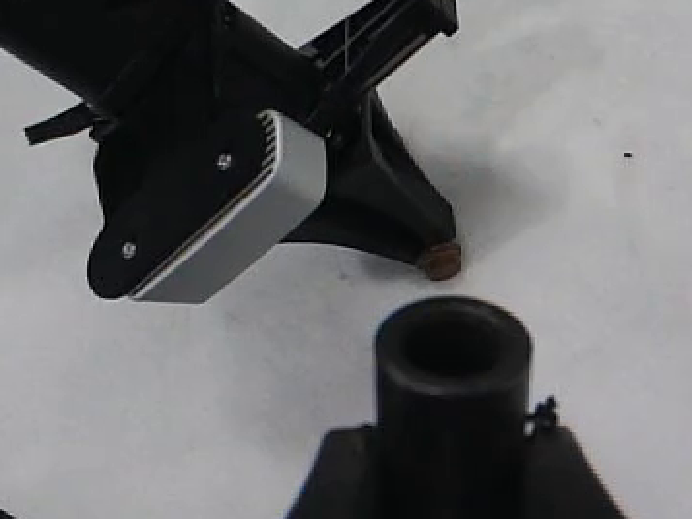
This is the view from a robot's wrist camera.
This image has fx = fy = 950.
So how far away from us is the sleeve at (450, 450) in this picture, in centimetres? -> From the viewpoint of this photo, the sleeve at (450, 450) is 10.1 cm away.
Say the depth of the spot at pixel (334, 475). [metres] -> The spot at pixel (334, 475) is at a depth of 0.105 m.
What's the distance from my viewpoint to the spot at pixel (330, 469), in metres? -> The spot at pixel (330, 469) has a depth from the camera of 0.106 m.
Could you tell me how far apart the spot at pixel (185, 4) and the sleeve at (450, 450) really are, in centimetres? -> A string stretched from the spot at pixel (185, 4) to the sleeve at (450, 450) would measure 22.0 cm.
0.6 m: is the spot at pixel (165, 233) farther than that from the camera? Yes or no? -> No.
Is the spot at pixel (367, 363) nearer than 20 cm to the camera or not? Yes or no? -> No.
